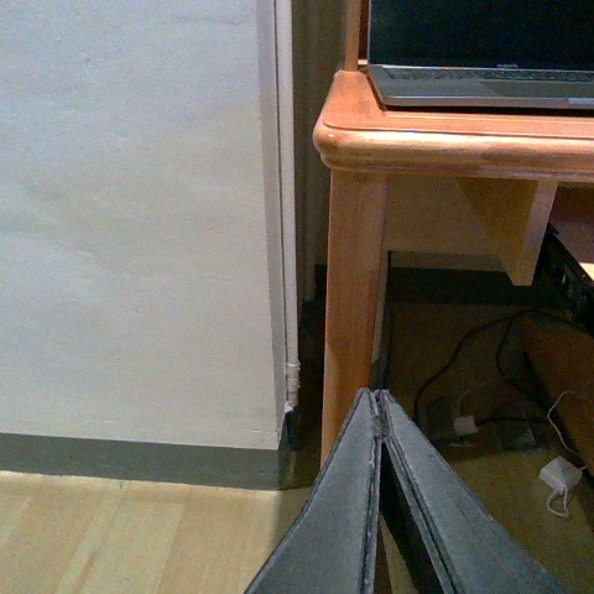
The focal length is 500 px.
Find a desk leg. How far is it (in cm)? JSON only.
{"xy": [357, 209], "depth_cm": 33.6}
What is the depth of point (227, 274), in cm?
71.4
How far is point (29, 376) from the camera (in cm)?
83.6
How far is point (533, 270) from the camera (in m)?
0.35
